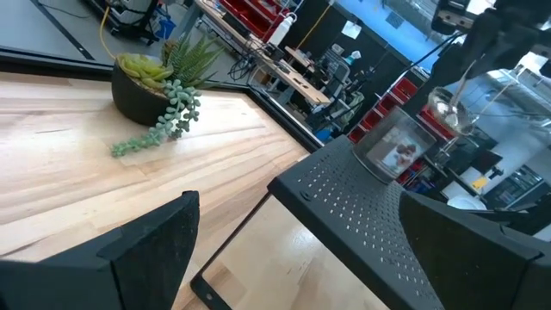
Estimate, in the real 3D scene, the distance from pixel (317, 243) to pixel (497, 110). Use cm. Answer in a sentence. I get 455 cm.
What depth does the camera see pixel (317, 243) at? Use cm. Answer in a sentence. It's about 44 cm away.
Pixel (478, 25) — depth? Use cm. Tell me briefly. Somewhere near 35 cm.
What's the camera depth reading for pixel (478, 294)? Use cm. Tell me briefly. Somewhere near 7 cm.
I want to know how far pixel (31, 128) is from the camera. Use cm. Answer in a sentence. It's about 26 cm away.
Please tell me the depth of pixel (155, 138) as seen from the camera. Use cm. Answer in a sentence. It's 35 cm away.
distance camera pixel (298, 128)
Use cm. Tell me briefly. Looks like 83 cm.
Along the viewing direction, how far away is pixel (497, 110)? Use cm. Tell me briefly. Looks like 380 cm.
